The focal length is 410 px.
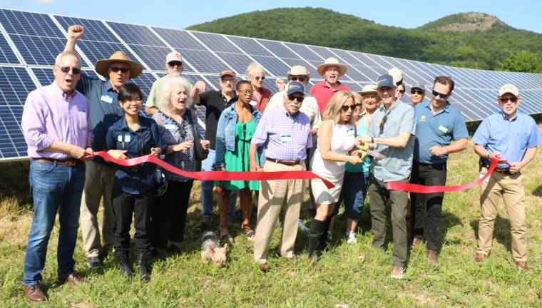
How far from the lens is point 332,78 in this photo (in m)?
5.73

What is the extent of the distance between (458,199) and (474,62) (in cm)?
7033

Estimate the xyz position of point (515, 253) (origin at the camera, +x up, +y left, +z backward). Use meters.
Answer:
(-1.16, -2.85, -4.81)

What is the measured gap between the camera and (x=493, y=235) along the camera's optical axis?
19.0 ft

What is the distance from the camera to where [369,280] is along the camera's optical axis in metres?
4.43

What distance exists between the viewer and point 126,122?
390 centimetres

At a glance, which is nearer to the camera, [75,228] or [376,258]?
[75,228]

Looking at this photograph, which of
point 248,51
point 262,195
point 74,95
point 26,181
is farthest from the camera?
point 248,51

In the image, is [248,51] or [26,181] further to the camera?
[248,51]

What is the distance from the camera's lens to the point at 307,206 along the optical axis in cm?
669

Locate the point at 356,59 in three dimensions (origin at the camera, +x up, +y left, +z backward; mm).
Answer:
(3544, -3223, -15445)

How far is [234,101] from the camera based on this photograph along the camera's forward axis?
5.49 metres

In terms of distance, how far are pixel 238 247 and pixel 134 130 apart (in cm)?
200

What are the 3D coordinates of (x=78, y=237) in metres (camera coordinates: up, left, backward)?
(-1.04, 2.41, -5.14)

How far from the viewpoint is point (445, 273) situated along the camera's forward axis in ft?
15.1

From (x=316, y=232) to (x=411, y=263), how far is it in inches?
47.1

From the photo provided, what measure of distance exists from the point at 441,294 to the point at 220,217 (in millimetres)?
2794

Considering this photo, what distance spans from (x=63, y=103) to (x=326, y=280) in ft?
10.1

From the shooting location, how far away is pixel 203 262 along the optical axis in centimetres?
460

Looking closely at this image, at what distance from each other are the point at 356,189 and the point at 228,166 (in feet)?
5.47

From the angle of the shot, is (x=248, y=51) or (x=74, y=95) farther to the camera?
(x=248, y=51)

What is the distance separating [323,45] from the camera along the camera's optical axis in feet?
248

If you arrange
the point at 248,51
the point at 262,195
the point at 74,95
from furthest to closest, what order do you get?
the point at 248,51
the point at 262,195
the point at 74,95
